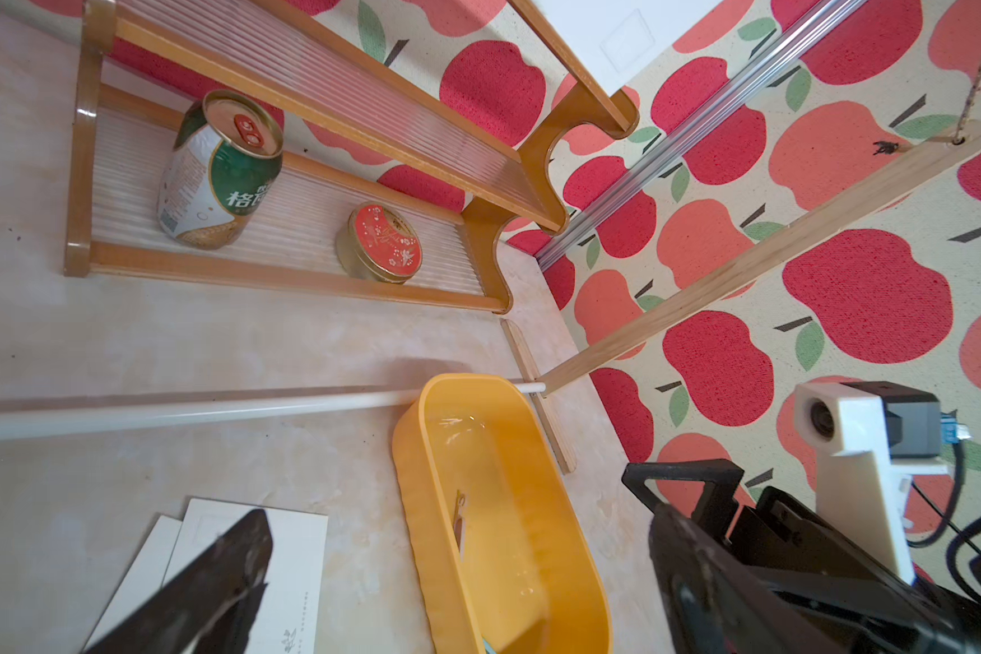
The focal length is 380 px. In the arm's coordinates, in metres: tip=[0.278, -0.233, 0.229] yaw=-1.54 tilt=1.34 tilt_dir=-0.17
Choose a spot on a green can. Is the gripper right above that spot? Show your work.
Green can: at (222, 171)
Going straight down, the gripper lands at: (211, 635)
Error right in the image ≈ -0.115 m, after correcting for the viewing angle (in raw pixels, the point is right of the landing spot)
Error up in the image ≈ 0.217 m
Image right, in the arm's axes = (cos(yaw), sin(yaw)) = (cos(-1.54), sin(-1.54)) = (0.031, -1.000)
Image up, in the arm's axes = (-sin(yaw), cos(yaw)) = (1.000, 0.031)
Move = error right × image right + error up × image up = -0.115 × (0.031, -1.000) + 0.217 × (1.000, 0.031) = (0.213, 0.122) m
Target = tip + move = (0.278, -0.233) + (0.213, 0.122) = (0.491, -0.111) m
Length of the move = √(0.213² + 0.122²) = 0.245 m
Lined up (within 0.02 m)? 0.245 ≥ 0.02, so no
